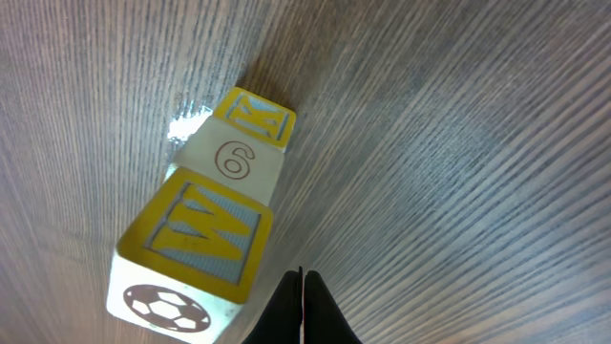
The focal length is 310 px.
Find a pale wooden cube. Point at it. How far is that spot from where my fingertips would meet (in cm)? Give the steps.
Where the fingertips would meet: pixel (301, 285), depth ~ 9.5 cm
Pale wooden cube: pixel (194, 239), depth ~ 7.6 cm
Ahead = object depth - fingertip depth = 7.6 - 9.5 = -1.9 cm
Right of the fingertips ~ -2.6 cm
Down from the fingertips ~ -1.8 cm
Total distance = sqrt(ahead**2 + right**2 + down**2) = sqrt((-1.9)**2 + (-2.6)**2 + (-1.8)**2) = 3.7 cm
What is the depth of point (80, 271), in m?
0.263
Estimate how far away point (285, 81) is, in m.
0.129
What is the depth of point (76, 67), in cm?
14.0
